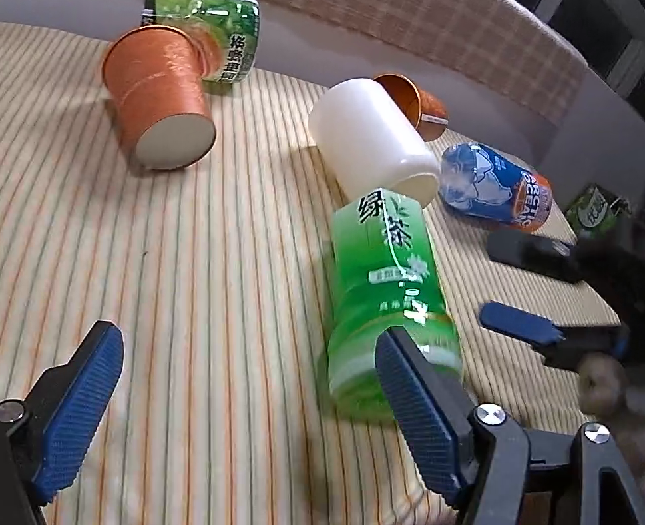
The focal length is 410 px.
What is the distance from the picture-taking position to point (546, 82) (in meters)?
0.53

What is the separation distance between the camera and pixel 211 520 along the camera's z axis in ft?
0.48

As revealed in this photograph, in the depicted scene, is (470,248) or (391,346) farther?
(470,248)

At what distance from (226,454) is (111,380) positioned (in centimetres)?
8.7

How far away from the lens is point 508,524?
2.15 inches

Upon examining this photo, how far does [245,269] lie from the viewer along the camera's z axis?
0.23m

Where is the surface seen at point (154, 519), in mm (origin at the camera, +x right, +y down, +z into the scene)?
(-62, 108, 135)

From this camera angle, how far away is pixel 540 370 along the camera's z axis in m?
0.31

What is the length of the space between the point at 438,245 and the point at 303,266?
137 mm

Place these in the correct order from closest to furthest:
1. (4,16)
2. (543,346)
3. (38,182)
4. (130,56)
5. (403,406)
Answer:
(403,406)
(38,182)
(130,56)
(543,346)
(4,16)

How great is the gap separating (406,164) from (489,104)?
0.39 m

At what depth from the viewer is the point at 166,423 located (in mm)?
162

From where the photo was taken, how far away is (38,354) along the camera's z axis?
148 millimetres

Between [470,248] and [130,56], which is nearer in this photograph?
[130,56]

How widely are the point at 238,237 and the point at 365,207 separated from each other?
0.08 meters

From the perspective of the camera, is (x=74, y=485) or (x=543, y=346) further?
(x=543, y=346)

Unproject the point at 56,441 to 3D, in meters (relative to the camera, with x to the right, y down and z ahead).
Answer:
(-0.051, 0.038, 0.064)

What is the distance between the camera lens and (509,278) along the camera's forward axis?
0.36 metres

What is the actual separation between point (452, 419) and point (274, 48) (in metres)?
0.43

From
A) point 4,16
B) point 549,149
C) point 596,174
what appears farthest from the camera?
point 596,174

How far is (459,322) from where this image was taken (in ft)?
0.96

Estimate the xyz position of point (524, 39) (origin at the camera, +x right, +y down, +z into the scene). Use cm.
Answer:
(29.7, -29.3, 46.1)

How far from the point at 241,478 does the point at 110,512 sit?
0.06 metres
